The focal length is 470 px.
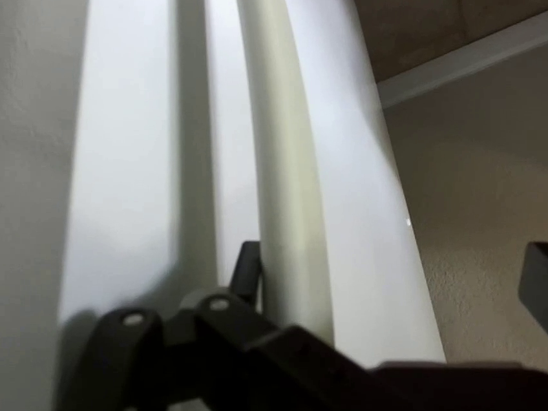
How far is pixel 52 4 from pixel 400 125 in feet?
4.075

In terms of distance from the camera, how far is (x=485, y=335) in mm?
991

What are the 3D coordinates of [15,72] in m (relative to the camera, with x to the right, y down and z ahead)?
(-0.083, -0.043, 0.158)

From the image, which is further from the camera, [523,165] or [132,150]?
[523,165]

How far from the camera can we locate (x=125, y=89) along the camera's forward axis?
17.1cm

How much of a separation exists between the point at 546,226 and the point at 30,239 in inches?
43.89

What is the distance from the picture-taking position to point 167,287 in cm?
16.1

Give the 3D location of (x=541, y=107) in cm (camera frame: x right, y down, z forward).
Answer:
(66.4, -24.3, 113.7)

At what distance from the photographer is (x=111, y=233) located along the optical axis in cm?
14.6

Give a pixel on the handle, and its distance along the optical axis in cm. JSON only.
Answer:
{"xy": [293, 223], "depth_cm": 13.6}

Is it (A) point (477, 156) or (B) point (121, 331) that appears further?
(A) point (477, 156)

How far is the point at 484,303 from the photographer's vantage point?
102.0cm

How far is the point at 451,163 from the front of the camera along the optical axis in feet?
3.934

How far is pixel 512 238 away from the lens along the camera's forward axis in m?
1.047

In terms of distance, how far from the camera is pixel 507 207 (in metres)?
1.082

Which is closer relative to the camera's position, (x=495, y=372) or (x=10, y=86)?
(x=495, y=372)

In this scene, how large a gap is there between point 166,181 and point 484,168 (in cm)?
112.6

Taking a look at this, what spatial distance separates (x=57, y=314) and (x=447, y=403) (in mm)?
95
